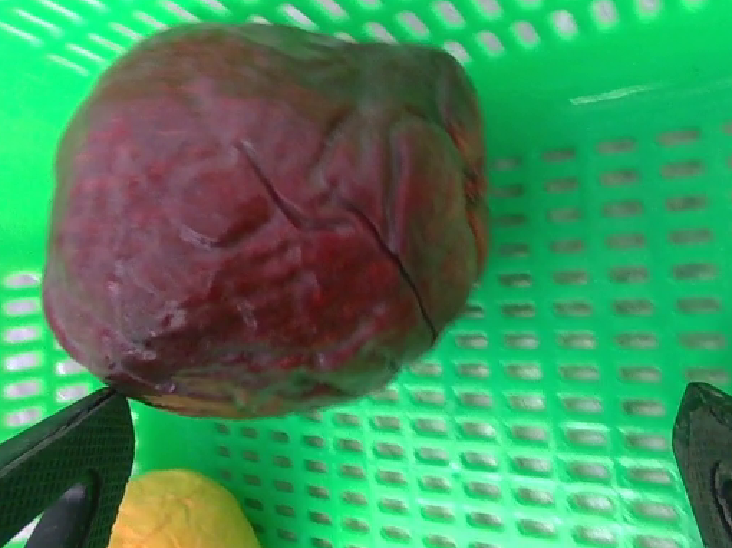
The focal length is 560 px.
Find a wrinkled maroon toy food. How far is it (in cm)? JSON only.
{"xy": [269, 235], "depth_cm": 8.1}
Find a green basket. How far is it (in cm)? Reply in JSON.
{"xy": [642, 23], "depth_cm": 10.6}
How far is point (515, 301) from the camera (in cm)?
12.5
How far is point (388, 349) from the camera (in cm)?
9.1
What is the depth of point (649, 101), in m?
0.114
